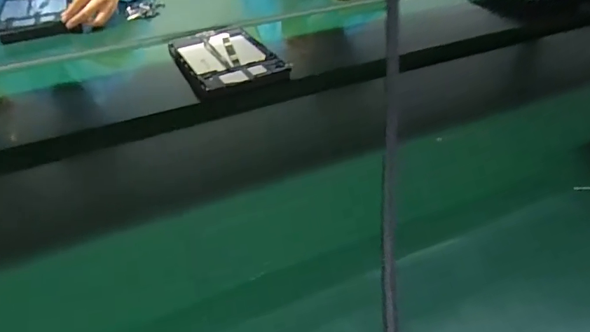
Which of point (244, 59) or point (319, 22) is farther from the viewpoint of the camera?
point (319, 22)

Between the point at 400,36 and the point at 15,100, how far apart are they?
0.993 m

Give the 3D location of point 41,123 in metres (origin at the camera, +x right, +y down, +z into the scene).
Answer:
(-0.690, -0.116, 1.116)

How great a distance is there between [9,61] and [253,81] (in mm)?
536

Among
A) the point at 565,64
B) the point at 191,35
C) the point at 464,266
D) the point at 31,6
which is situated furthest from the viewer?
the point at 565,64

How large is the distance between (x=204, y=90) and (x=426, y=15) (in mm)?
710

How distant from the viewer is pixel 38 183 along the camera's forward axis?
0.635m

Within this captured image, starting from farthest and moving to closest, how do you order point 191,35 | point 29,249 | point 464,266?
1. point 191,35
2. point 29,249
3. point 464,266

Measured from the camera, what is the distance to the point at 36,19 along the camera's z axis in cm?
86.1

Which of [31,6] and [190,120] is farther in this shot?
[31,6]

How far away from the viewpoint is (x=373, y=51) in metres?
1.183

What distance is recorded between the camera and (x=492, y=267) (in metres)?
0.470

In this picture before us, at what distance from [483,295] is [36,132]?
1.140m

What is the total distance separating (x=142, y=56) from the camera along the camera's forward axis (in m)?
1.263

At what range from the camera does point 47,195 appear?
64.9cm

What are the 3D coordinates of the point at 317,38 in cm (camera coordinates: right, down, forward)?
(6.4, -37.4, 119.6)

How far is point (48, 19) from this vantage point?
872 mm

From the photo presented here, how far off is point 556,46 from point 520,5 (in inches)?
10.57

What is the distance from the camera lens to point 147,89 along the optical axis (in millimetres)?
1330

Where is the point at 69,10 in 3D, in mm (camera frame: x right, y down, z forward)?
(-458, -317, 833)

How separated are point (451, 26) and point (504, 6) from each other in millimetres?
127

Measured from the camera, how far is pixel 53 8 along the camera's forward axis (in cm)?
91.2

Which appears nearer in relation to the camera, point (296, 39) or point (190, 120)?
point (190, 120)
